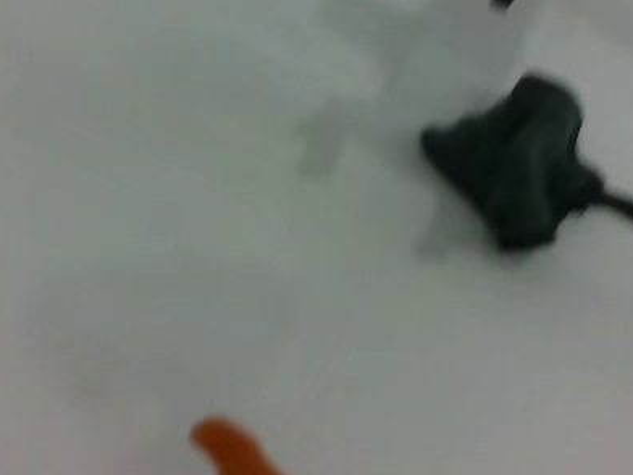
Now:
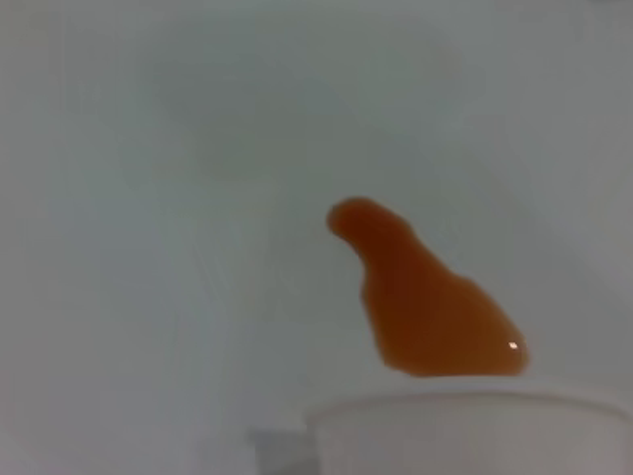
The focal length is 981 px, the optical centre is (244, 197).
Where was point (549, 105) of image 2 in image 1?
[376, 349]
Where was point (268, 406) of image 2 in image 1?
out of view
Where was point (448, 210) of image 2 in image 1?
[290, 429]
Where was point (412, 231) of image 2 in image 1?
[260, 445]
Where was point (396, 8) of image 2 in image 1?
[260, 262]
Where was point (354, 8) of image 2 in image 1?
[227, 259]
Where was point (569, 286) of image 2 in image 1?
out of view
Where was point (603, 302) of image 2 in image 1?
out of view
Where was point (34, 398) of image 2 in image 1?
out of view
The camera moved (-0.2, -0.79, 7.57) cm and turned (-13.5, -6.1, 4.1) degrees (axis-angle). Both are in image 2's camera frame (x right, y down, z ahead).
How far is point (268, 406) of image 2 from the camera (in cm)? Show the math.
Same point in image 1: out of view, so can't triangulate
Depth ~ 26.8 cm
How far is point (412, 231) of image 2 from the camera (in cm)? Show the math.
Same point in image 1: (260, 445)
Lens distortion: small
Without the rotation = (260, 445) rotated by (13.5, 6.1, -4.1) degrees = (373, 204)
Parallax in x = 373 - 412 = -39 px
Pixels from centre = 373 - 244 = 129 px
Depth = (focal length * move right - pixels from centre * move ahead) / parallax = (981 * (-0.2) - 129 * 7.57) / (-39) = (-196.2 - 976.53) / (-39) = -1172.73 / (-39) = 30.1 cm
